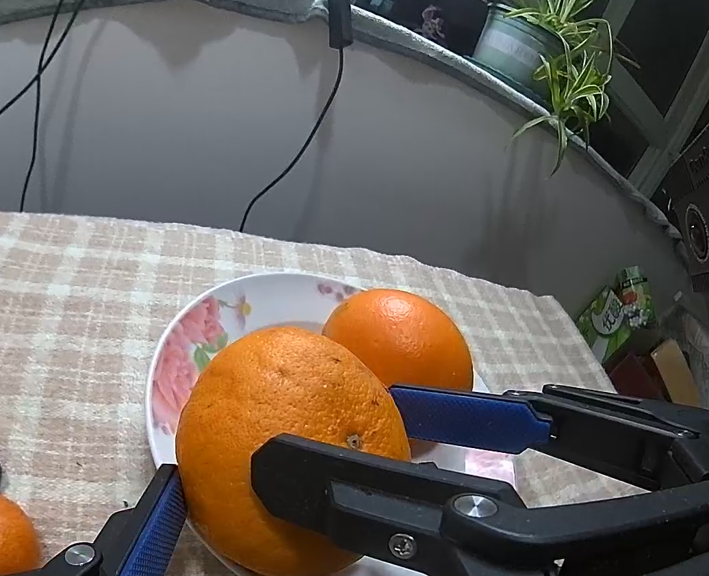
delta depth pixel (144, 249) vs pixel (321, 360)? 14.1 cm
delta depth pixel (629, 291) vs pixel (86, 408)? 57.8 cm
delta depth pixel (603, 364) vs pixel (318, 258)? 42.5 cm
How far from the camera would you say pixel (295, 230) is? 50.6 cm
